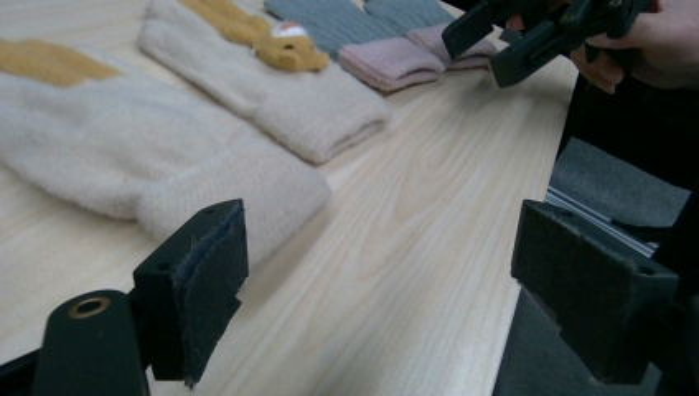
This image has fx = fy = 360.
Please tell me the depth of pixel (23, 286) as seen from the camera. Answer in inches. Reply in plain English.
Pixel (23, 286) lies at roughly 5.1 inches from the camera.
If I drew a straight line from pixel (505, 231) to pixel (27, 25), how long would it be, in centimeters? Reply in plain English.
The direct distance between pixel (505, 231) and pixel (27, 25) works out to 32.4 centimeters.
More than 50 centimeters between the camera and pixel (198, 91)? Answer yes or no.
no
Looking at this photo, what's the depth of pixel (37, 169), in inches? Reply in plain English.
From the viewpoint of this photo, pixel (37, 169) is 6.0 inches away.
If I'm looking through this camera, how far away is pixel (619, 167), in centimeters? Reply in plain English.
The estimated depth of pixel (619, 167) from the camera is 131.8 centimeters.
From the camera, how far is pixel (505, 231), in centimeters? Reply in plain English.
The camera sees pixel (505, 231) at a depth of 20.0 centimeters.
